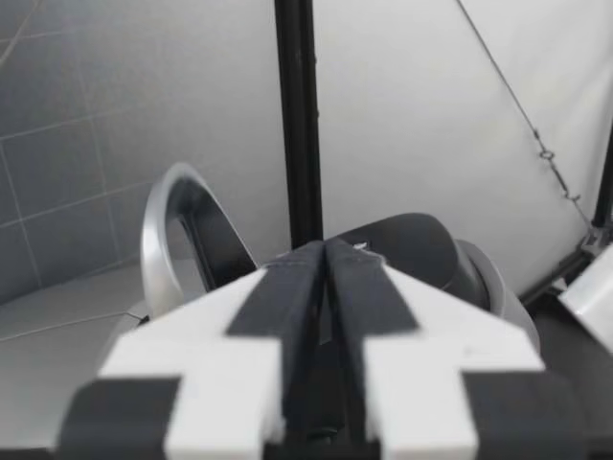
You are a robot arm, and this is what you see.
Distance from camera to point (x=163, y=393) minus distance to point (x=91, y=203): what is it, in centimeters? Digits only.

-31.2

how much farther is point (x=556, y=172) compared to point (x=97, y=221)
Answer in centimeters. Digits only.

32.7

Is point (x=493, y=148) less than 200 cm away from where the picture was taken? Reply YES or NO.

YES

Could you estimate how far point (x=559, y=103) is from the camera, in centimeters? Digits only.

66.2

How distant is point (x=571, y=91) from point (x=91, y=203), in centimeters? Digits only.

52.6

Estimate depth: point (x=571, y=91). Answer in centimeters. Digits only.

66.9

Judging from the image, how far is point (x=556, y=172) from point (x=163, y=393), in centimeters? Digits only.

70.8

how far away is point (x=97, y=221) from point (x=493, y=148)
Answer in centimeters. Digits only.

39.6

